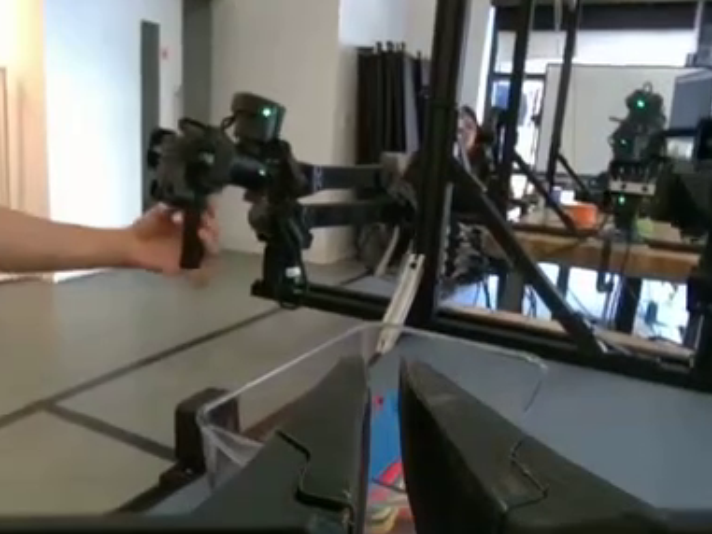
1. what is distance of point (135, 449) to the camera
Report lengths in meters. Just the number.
1.97
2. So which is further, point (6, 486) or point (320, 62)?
point (320, 62)
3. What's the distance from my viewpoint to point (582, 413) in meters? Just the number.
0.65
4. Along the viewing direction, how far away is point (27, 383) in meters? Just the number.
2.39
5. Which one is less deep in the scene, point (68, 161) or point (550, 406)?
point (550, 406)
